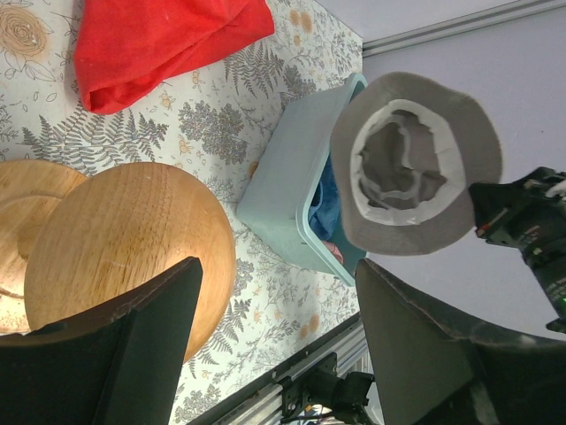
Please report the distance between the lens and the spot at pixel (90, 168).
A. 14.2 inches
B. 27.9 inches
A
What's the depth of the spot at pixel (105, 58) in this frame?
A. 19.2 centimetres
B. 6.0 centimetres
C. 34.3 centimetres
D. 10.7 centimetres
C
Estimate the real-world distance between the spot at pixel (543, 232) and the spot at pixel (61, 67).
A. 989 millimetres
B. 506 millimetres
B
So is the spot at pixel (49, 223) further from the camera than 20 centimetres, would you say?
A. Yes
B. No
B
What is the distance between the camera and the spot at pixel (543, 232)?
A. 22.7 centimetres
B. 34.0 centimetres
B
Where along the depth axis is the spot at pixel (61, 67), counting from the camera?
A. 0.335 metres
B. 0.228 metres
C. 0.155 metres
A
